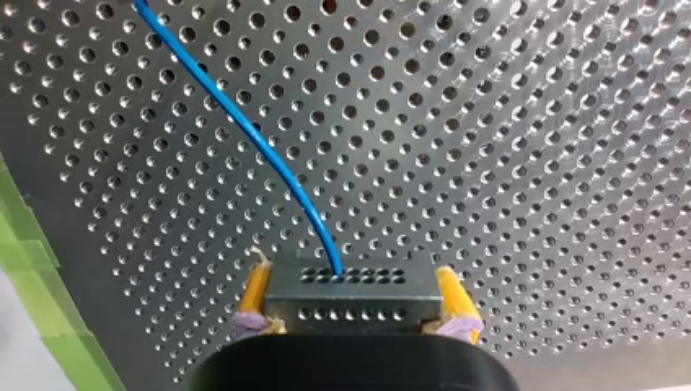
Operator: At what distance from the camera does the point at (x=305, y=17) appear?
Robot: ~26.8 cm.
Operator: Need the closer of the point at (x=641, y=222) and the point at (x=85, y=331) to the camera.
Robot: The point at (x=641, y=222).
Operator: What's the depth to the perforated tabletop at (x=528, y=147)?
Robot: ~30.8 cm.
Operator: How far back from the lens is the point at (x=183, y=116)?
Robot: ~29.8 cm.
